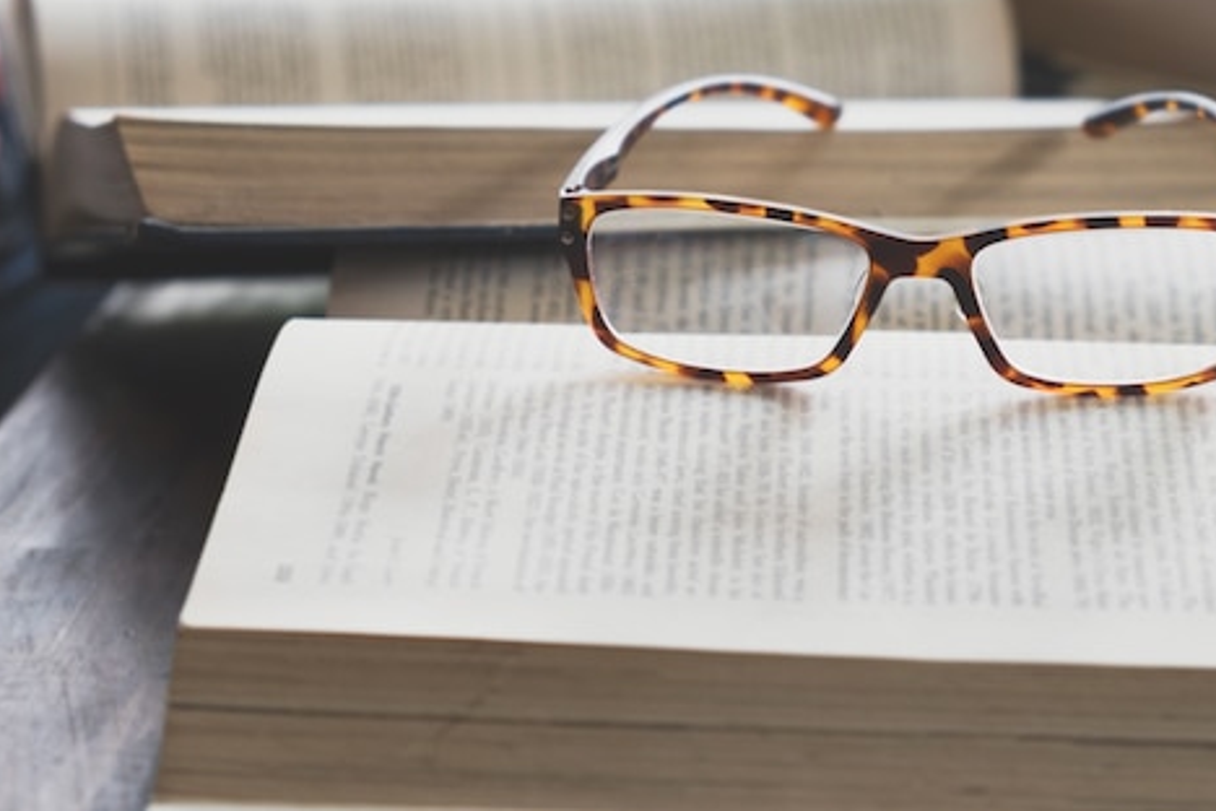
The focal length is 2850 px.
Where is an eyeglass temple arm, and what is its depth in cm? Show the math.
Location: (687, 94)
Opposite edges: (567, 175), (835, 97)
Size in pixels = √((835 − 567)² + (175 − 97)²) = 279 px
Real size ≈ 5.6 cm
Distance from the camera = focal length × real size / size in pixels = 2850 × 5.6 / 279 = 57.2 cm
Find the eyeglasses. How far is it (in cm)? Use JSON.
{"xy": [993, 276], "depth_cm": 56.5}
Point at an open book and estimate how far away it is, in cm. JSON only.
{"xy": [445, 42], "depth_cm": 64.3}
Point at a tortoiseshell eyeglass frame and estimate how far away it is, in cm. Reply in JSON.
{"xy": [926, 250], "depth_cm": 52.8}
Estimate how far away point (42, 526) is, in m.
0.531
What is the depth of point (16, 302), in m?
0.665
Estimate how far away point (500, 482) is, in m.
0.489
